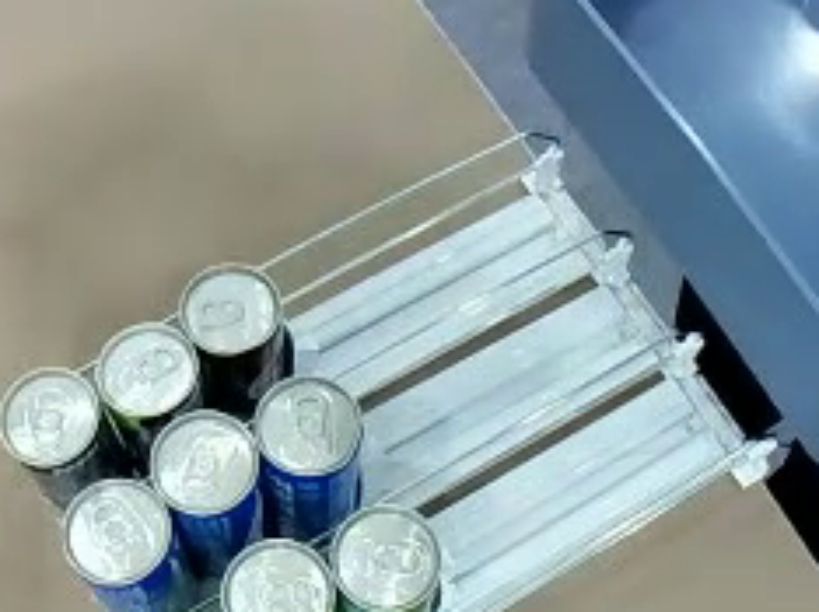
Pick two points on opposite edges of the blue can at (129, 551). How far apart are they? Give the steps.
True size ≈ 4.7 cm
Edge pixels: (85, 580), (171, 525)
Apparent size = √((171 − 85)² + (580 − 525)²) = 102 px
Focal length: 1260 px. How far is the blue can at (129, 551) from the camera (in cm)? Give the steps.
Depth = focal length × true size ÷ apparent size = 1260 × 4.7 ÷ 102 = 58.1 cm
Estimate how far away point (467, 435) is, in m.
0.74
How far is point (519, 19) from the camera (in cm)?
189.8
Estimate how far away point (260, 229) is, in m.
0.79
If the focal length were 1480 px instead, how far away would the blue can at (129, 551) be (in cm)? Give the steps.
Depth = focal length × true size ÷ apparent size = 1480 × 4.7 ÷ 102 = 68.2 cm
